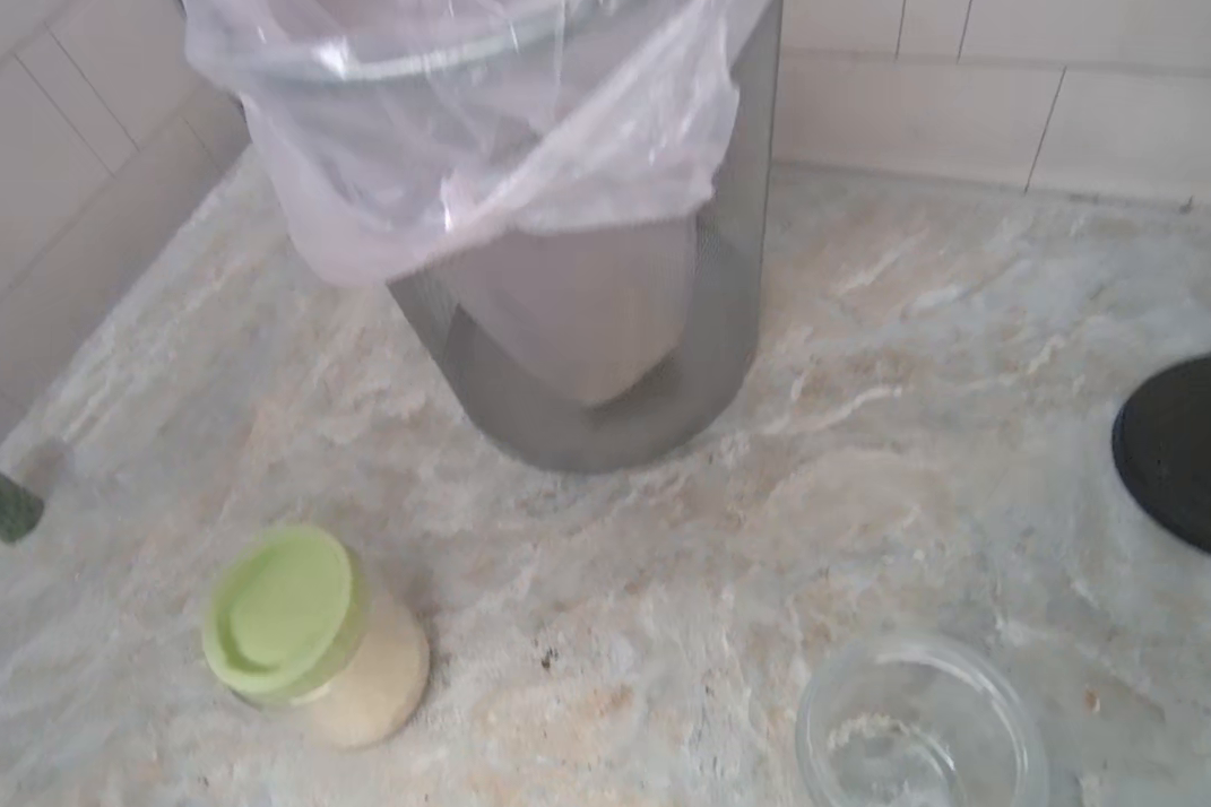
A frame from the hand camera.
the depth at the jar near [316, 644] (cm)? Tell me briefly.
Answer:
Around 34.5 cm.
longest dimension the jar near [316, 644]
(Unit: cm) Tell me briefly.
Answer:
Maybe 12.0 cm.
